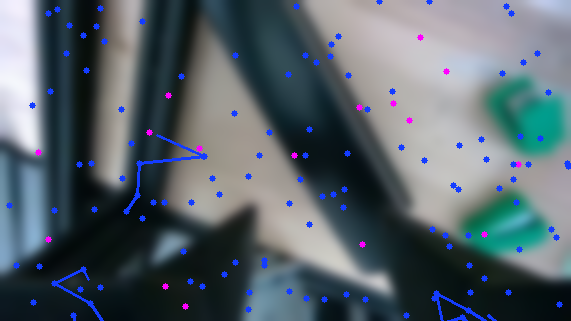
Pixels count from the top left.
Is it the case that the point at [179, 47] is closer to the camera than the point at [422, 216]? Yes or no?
yes
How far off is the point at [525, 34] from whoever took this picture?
Somewhere near 135 mm.
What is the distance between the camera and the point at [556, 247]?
It's roughly 168 mm from the lens.
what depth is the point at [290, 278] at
It's 205 mm away.
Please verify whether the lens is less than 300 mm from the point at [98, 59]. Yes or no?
yes
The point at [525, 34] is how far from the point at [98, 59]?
~226 mm
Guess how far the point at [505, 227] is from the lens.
Approximately 161 mm.
